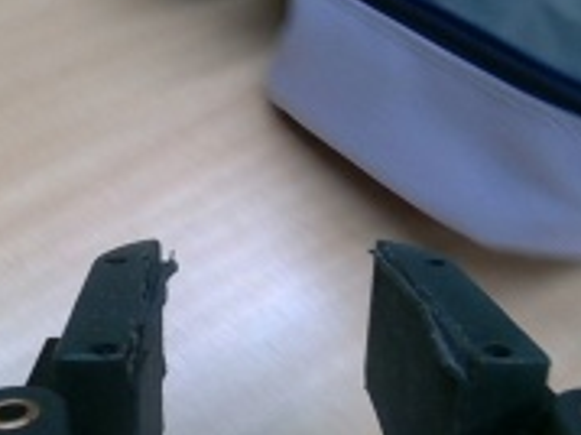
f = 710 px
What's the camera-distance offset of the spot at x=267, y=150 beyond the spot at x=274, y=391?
Approximately 1.5 inches
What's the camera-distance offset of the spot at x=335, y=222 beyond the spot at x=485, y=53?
Approximately 1.4 inches
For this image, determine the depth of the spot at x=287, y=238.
Approximately 6.3 inches
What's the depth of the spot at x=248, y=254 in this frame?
Approximately 6.1 inches
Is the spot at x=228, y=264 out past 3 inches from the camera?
Yep
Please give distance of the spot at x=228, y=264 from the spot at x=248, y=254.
Approximately 0.2 inches
